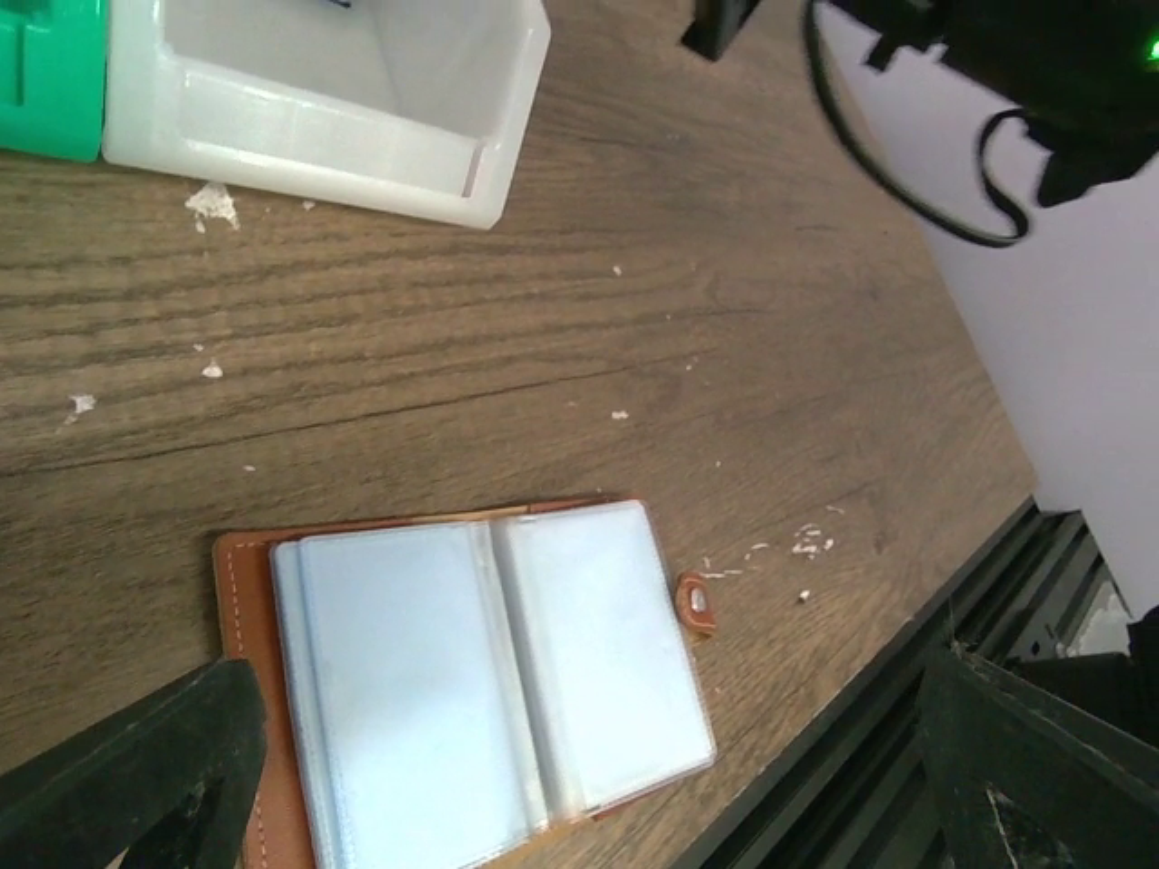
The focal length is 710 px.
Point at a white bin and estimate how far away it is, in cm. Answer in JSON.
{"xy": [267, 91], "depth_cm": 19.4}
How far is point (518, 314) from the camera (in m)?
0.29
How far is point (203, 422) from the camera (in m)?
0.20
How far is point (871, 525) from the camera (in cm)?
40.7
